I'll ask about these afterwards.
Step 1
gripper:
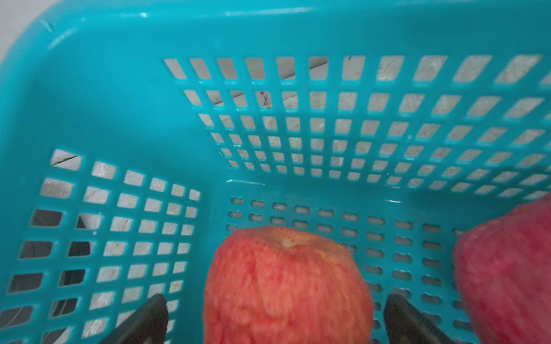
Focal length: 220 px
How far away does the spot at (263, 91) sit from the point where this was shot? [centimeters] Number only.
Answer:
9.2
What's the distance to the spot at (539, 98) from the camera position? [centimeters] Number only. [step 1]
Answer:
7.5
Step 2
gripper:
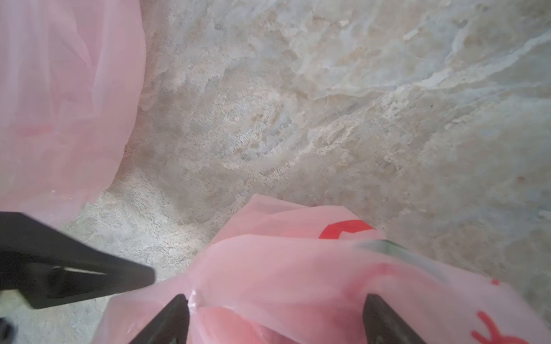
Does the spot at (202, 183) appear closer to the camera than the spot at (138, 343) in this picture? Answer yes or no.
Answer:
no
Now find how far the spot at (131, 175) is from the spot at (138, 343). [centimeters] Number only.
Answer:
26.2
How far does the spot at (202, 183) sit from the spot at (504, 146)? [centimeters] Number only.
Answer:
24.2
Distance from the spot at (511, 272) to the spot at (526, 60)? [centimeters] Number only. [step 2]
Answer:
12.4
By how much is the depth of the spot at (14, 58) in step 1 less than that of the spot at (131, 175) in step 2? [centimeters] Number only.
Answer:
20.9
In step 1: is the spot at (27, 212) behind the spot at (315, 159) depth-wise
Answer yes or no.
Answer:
no
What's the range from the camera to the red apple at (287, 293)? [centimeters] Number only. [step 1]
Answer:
7.5
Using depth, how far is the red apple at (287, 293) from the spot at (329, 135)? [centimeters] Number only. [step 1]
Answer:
6.4
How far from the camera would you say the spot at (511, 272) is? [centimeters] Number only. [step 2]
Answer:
13.0
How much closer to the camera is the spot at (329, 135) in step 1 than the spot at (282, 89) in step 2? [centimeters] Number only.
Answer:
11.0
